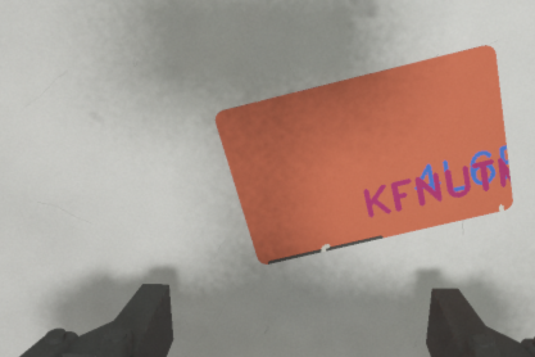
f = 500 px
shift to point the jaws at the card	Right 22 millimetres, up 46 millimetres.
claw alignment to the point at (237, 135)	Left 19 millimetres, up 53 millimetres.
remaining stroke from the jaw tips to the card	17 millimetres.
